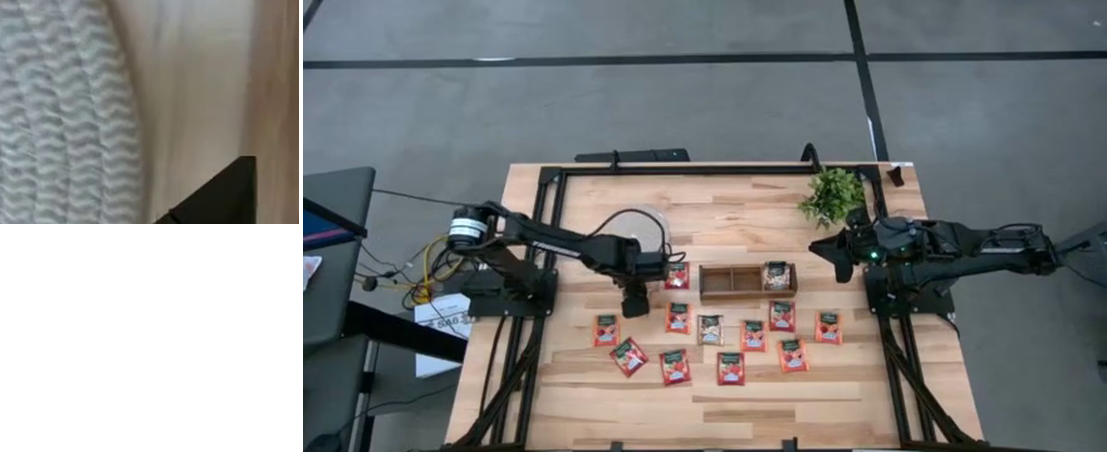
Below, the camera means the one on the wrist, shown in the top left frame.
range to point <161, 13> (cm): 11.9
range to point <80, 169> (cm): 13.0
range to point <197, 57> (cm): 11.9
